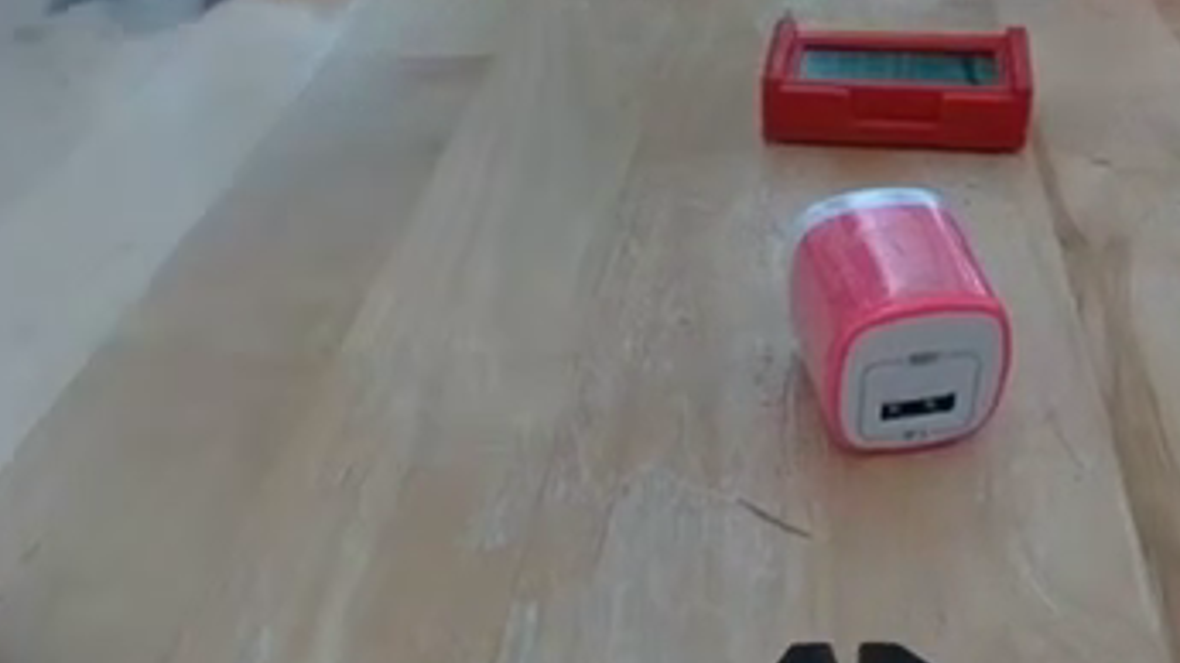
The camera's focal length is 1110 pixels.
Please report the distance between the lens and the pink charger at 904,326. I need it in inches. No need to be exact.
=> 7 inches
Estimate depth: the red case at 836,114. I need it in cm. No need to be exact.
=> 26 centimetres
